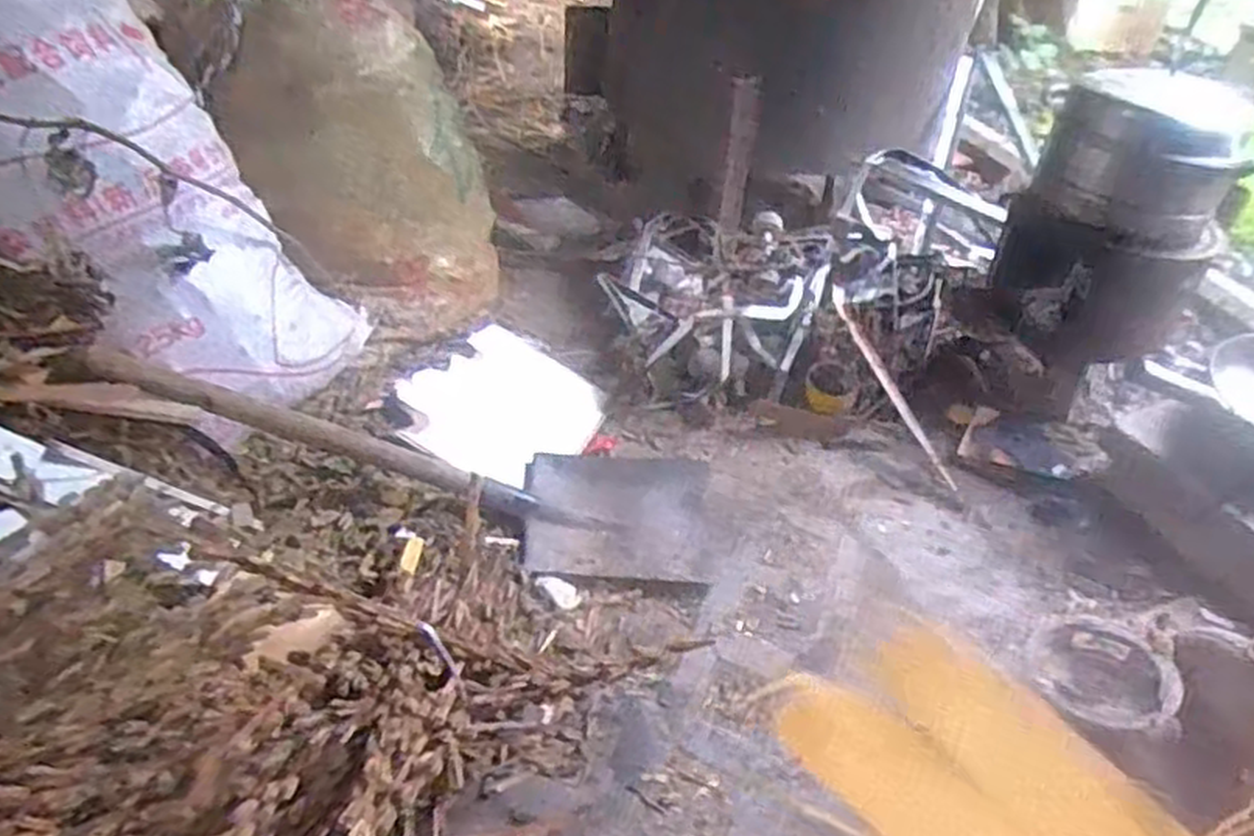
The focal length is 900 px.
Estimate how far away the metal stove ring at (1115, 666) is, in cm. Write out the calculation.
Endpoints: (1033, 679), (1183, 680)
True span ≈ 17.6 cm
Span in pixels = √((1183 - 1033)² + (680 - 679)²) = 150 px
Distance = focal length · true span / span in pixels = 900 · 17.6 / 150 = 105.6 cm
